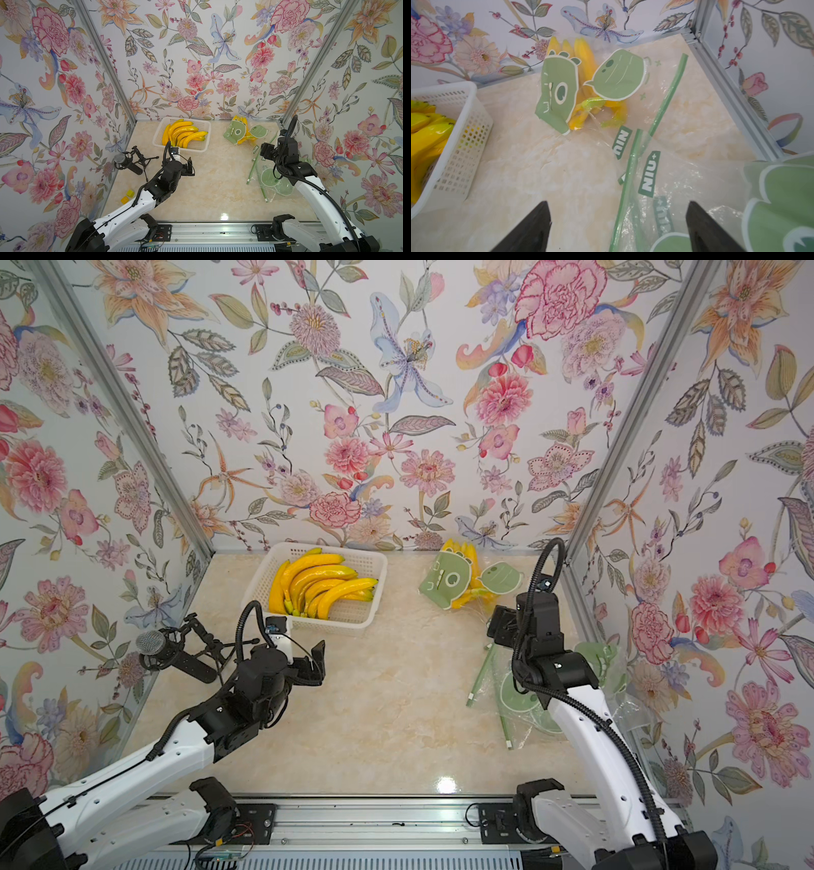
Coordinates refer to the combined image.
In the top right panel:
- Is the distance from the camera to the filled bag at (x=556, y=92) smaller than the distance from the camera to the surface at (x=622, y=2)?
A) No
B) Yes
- B)
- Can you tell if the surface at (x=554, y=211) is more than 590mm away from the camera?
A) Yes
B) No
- B)
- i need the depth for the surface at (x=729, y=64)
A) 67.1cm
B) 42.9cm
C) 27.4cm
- B)
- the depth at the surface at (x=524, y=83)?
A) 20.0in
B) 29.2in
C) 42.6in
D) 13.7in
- A)
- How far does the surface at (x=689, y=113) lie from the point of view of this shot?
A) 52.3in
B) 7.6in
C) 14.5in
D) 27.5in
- C)
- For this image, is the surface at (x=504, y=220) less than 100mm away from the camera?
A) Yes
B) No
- B)
